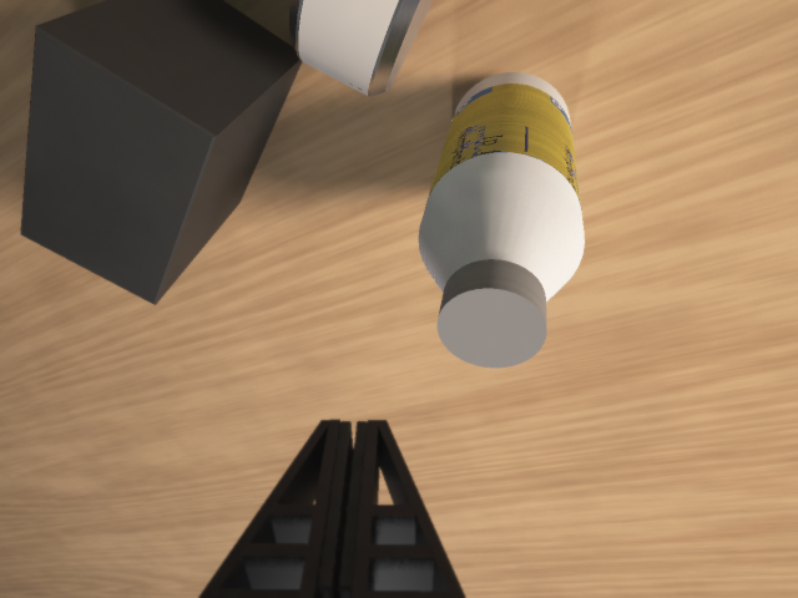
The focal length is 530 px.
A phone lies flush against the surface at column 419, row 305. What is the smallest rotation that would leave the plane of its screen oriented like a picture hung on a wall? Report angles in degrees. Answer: roughly 90°
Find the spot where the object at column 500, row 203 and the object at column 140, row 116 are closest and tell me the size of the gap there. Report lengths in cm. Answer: roughly 7.3cm
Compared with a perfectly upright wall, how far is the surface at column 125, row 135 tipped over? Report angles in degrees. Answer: roughly 90°
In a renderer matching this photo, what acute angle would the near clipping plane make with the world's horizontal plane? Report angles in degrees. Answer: roughly 42°
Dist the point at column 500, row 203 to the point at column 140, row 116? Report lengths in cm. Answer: roughly 12.1cm
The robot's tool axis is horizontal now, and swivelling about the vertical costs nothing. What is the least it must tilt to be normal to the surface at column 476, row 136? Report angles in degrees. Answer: roughly 0°
